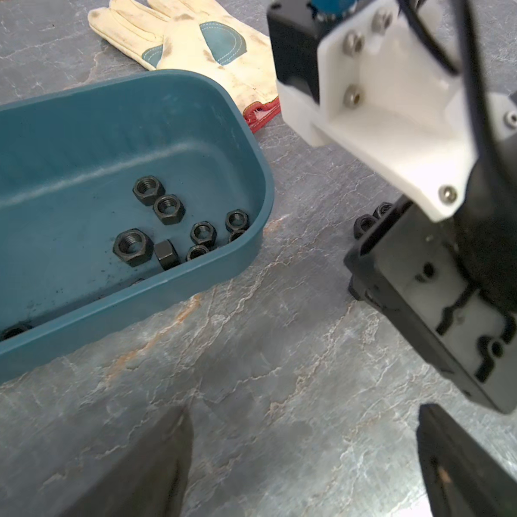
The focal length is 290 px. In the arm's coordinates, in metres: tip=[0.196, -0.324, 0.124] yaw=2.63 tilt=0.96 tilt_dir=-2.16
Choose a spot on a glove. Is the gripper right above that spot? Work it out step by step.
Glove: at (187, 35)
Spot straight below the gripper: (284, 418)
Gap right in the image ~ -0.116 m
Gap up in the image ~ 0.349 m
Image right, in the arm's axes = (cos(yaw), sin(yaw)) = (cos(2.63), sin(2.63)) = (-0.872, 0.490)
Image up, in the arm's axes = (-sin(yaw), cos(yaw)) = (-0.490, -0.872)
Move = gap right * image right + gap up * image up = -0.116 * (-0.872, 0.490) + 0.349 * (-0.490, -0.872) = (-0.070, -0.361) m
Goal = tip + move = (0.196, -0.324) + (-0.070, -0.361) = (0.126, -0.685) m
Length of the move = sqrt((-0.070)**2 + (-0.361)**2) = 0.368 m
Lined up (within 0.02 m)? 0.368 >= 0.02, so no
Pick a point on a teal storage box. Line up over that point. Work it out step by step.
Teal storage box: at (11, 201)
Spot straight below the gripper: (284, 418)
Gap right in the image ~ -0.226 m
Gap up in the image ~ 0.147 m
Image right, in the arm's axes = (cos(yaw), sin(yaw)) = (cos(2.63), sin(2.63)) = (-0.872, 0.490)
Image up, in the arm's axes = (-sin(yaw), cos(yaw)) = (-0.490, -0.872)
Move = gap right * image right + gap up * image up = -0.226 * (-0.872, 0.490) + 0.147 * (-0.490, -0.872) = (0.125, -0.239) m
Goal = tip + move = (0.196, -0.324) + (0.125, -0.239) = (0.321, -0.563) m
Length of the move = sqrt(0.125**2 + (-0.239)**2) = 0.270 m
Already lined up (within 0.02 m)? 0.270 >= 0.02, so no
